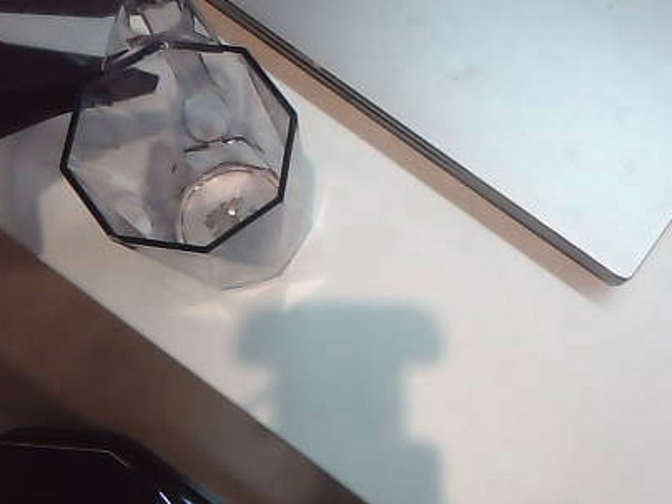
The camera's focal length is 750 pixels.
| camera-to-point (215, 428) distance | 114 cm |
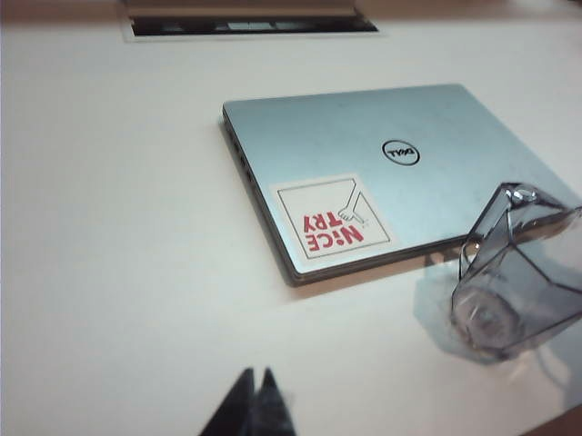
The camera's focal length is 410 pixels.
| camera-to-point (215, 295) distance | 31 cm |
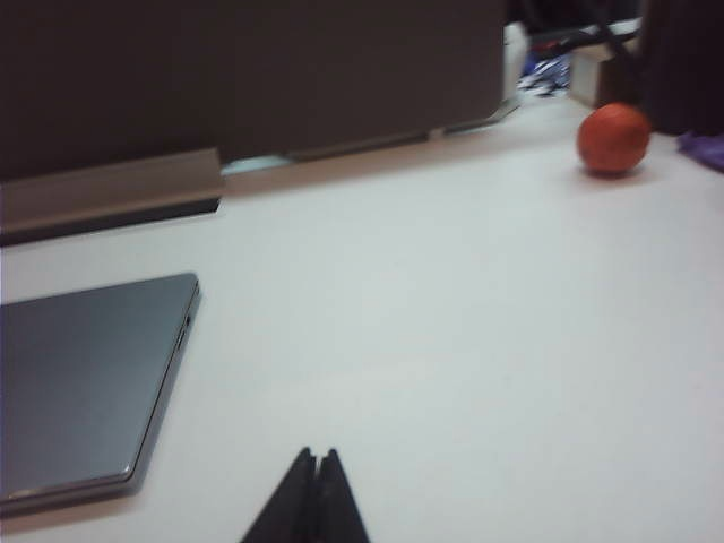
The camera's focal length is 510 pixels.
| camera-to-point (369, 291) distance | 46 cm |
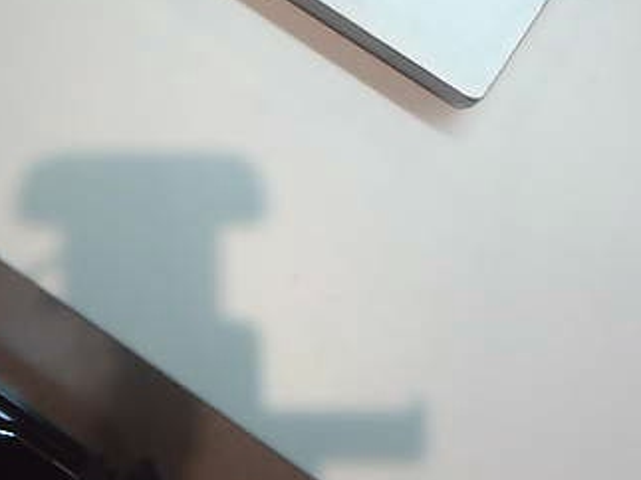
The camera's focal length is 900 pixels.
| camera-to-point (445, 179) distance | 36 cm |
